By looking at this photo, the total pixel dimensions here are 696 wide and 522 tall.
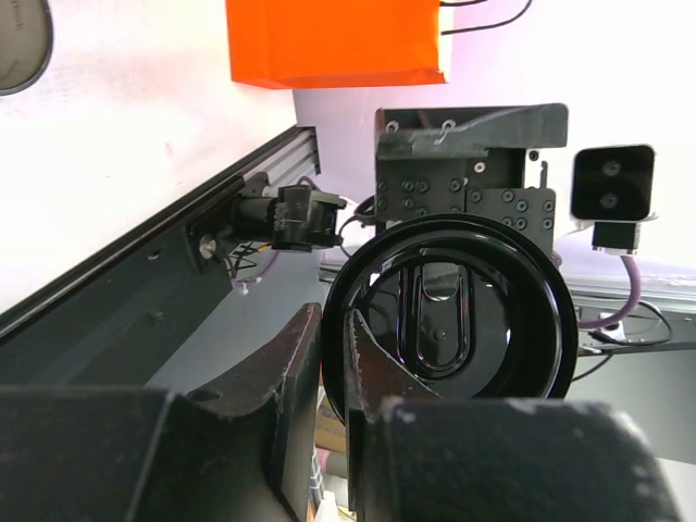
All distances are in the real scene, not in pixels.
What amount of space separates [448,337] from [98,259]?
1.148ft

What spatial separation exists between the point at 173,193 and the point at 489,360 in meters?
0.41

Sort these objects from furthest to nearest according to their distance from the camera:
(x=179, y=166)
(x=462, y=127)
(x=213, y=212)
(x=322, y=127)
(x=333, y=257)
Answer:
(x=333, y=257)
(x=322, y=127)
(x=213, y=212)
(x=179, y=166)
(x=462, y=127)

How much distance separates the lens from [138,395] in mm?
33

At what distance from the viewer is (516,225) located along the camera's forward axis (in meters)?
0.24

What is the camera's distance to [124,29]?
1.290 ft

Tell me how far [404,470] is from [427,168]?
0.23 m

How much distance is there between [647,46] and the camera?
59.1 centimetres

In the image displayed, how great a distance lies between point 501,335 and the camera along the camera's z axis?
0.16m

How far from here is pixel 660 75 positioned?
602mm

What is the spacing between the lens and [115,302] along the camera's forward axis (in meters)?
0.41

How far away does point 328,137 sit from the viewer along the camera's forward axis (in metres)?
0.81

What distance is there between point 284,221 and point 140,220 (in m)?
0.16

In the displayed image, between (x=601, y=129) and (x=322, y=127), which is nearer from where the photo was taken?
(x=601, y=129)

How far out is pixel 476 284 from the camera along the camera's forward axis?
0.544 ft

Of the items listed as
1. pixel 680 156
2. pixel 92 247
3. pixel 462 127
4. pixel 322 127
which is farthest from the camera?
pixel 322 127

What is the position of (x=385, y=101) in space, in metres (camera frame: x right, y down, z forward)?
(0.070, -0.287, 0.746)

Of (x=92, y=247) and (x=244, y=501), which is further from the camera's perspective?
(x=92, y=247)

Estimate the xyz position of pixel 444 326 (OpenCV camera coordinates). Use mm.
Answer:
(38, 24, 167)

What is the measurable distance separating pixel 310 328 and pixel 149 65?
1.375ft

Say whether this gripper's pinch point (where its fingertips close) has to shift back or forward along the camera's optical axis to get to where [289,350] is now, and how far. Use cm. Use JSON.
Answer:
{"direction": "back", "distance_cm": 4.9}

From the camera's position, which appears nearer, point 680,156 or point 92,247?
point 92,247

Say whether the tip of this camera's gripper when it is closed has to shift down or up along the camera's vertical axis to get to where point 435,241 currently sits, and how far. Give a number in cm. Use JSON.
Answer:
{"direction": "up", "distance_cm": 2.6}

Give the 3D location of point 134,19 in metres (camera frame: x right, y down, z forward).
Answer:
(-0.202, -0.235, 0.403)

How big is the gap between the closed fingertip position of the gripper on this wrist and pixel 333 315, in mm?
4

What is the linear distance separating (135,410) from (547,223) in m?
0.25

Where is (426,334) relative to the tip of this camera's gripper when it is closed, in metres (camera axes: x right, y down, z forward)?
(0.037, 0.010, 0.018)
